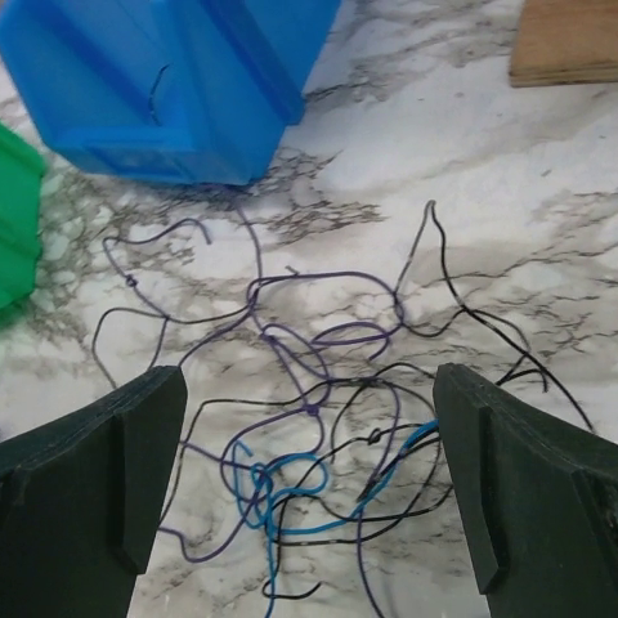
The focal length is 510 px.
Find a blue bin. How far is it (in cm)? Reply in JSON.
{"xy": [161, 90], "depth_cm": 37.3}
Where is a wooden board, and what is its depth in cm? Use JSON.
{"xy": [573, 41], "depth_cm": 24.0}
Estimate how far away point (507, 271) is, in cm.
22.5
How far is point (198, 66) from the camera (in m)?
0.24
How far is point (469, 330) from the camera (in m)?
0.22
